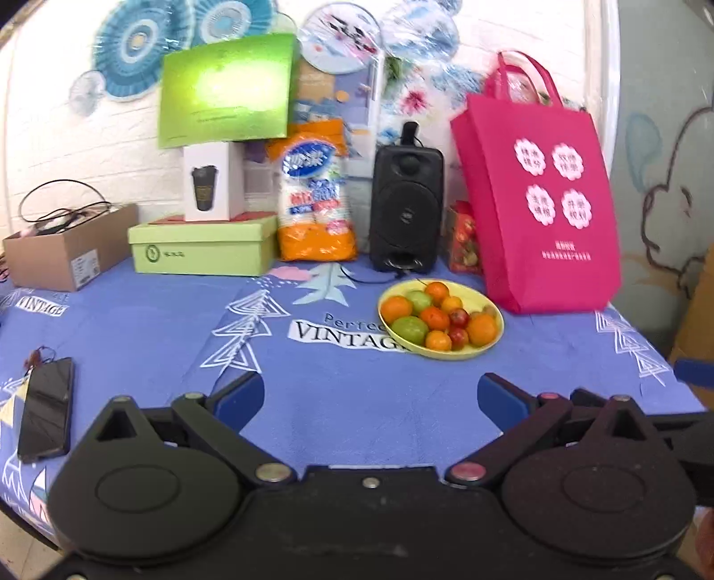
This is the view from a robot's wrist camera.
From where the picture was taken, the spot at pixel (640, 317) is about 83.1cm away.
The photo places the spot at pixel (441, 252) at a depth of 67.9cm.
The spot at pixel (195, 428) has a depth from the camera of 7.1cm.
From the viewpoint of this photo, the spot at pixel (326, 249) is 61.2cm away.
